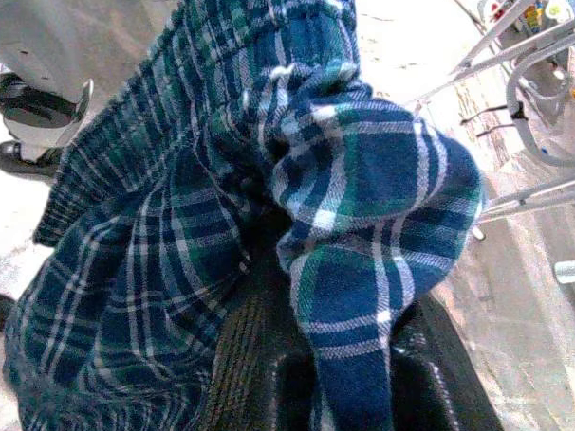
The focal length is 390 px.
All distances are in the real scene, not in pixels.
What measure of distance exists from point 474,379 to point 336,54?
60 mm

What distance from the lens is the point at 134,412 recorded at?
10.8 cm

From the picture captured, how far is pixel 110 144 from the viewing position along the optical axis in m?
0.12

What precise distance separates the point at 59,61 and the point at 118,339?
1.201 ft

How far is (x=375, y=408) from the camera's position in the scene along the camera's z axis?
56 millimetres

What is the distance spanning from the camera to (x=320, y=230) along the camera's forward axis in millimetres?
60

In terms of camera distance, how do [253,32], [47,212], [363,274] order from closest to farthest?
[363,274]
[253,32]
[47,212]

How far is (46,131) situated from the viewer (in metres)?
0.45

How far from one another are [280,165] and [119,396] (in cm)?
8.4

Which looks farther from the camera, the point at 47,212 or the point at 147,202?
the point at 47,212

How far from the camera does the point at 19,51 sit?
0.33 metres

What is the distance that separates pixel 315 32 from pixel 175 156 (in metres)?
0.05

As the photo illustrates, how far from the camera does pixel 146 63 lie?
0.10 m

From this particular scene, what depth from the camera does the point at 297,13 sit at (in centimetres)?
7.5

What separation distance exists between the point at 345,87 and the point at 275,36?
2.0cm

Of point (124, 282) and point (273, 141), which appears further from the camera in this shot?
point (124, 282)

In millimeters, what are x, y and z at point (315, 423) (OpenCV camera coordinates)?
(4, 31, 57)

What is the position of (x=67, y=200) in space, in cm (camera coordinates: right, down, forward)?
(-8.1, -0.6, 14.3)

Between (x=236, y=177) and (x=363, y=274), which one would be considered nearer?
(x=363, y=274)

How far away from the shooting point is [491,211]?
2.901 feet

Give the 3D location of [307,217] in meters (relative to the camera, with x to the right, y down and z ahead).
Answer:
(0.003, 0.000, 0.060)

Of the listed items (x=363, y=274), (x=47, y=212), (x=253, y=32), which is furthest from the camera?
(x=47, y=212)
